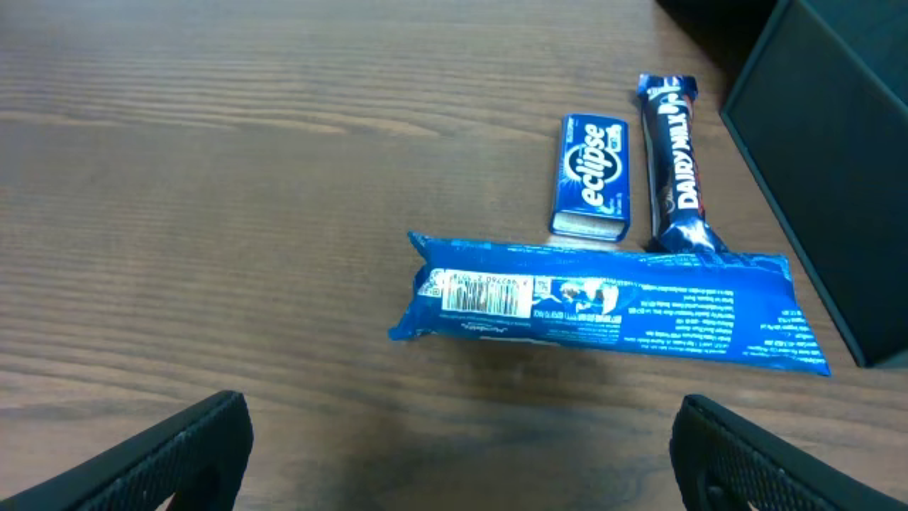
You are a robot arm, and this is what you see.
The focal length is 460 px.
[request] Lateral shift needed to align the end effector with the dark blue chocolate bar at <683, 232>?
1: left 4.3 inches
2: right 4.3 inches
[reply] 2: right 4.3 inches
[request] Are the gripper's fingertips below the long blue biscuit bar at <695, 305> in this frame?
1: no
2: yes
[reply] 2: yes
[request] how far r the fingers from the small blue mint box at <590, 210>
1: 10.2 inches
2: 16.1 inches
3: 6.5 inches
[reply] 3: 6.5 inches
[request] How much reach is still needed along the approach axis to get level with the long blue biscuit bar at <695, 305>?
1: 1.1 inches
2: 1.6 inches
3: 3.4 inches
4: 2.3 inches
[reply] 3: 3.4 inches
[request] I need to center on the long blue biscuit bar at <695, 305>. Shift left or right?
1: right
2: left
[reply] 1: right
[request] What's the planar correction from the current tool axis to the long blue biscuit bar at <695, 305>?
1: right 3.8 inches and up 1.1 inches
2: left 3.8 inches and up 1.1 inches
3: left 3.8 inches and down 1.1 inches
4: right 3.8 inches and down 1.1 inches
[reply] 4: right 3.8 inches and down 1.1 inches
